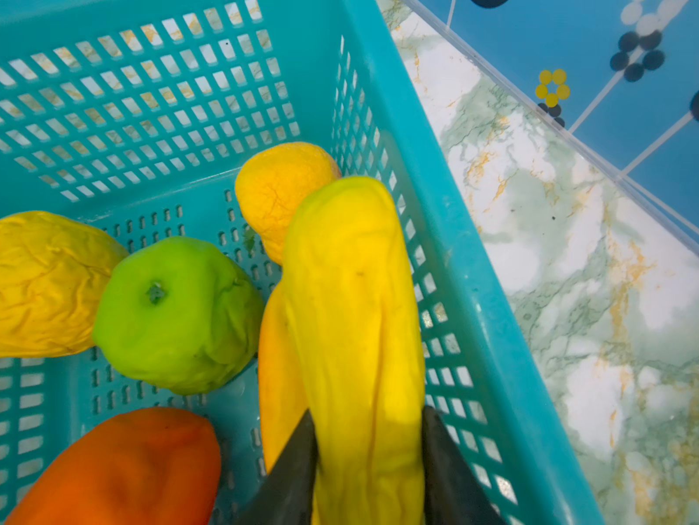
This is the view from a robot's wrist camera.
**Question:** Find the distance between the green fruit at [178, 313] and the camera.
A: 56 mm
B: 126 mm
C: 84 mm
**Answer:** B: 126 mm

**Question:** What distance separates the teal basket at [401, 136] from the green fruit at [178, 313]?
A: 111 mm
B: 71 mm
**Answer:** A: 111 mm

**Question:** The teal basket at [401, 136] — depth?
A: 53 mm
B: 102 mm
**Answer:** B: 102 mm

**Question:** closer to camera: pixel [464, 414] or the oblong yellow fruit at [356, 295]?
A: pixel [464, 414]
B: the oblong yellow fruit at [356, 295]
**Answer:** B: the oblong yellow fruit at [356, 295]

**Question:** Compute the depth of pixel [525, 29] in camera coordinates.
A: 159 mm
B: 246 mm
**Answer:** B: 246 mm

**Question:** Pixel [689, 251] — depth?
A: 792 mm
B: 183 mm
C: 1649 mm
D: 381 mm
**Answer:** B: 183 mm

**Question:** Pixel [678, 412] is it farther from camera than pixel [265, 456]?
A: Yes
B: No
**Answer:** A: Yes

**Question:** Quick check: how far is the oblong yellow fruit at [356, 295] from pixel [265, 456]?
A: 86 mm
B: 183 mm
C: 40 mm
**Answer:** A: 86 mm

